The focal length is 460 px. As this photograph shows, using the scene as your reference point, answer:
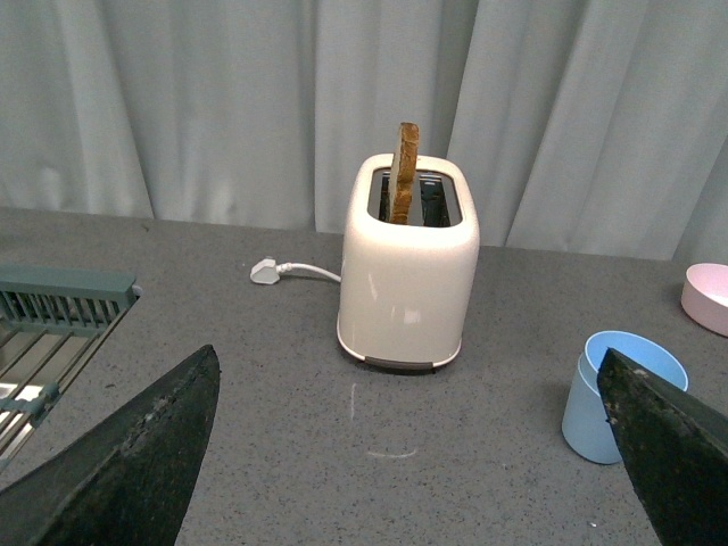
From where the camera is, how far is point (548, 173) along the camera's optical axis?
0.636 m

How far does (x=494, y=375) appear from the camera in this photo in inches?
19.04

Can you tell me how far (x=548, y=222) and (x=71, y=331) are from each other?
2.258 feet

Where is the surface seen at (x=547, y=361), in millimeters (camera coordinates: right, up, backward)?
(207, -91, -507)

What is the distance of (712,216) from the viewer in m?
0.680

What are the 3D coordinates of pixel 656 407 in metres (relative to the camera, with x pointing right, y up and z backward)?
(0.053, -0.023, -0.081)

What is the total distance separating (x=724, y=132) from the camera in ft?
1.969

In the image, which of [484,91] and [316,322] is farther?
[484,91]

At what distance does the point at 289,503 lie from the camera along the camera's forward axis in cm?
35.5

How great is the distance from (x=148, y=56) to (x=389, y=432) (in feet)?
1.901

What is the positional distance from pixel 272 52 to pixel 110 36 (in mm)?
218

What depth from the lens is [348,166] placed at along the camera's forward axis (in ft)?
2.175

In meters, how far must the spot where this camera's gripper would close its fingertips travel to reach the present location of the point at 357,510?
0.301

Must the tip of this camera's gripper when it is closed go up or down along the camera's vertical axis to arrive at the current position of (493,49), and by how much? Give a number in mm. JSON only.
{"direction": "up", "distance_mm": 299}

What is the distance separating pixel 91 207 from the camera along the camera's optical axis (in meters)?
0.745

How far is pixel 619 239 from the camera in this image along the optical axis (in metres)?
0.702

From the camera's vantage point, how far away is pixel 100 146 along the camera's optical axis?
26.62 inches

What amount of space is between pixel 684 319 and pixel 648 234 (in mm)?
159

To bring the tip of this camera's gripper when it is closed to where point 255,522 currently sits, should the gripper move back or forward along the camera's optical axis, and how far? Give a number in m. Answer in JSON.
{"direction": "forward", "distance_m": 0.240}

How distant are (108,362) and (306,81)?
430 mm

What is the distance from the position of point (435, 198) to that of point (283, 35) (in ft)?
0.972

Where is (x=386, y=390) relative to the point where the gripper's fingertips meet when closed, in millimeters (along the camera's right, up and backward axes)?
(13, -93, -356)

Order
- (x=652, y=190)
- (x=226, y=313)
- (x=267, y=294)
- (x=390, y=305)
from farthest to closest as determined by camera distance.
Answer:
(x=652, y=190) → (x=267, y=294) → (x=226, y=313) → (x=390, y=305)

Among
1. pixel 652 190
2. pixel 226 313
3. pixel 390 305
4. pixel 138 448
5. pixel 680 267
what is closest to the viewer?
pixel 138 448

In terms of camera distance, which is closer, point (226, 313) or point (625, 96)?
point (226, 313)

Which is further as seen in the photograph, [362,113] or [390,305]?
[362,113]

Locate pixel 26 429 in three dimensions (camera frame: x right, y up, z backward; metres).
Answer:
(-0.330, -0.147, -0.441)
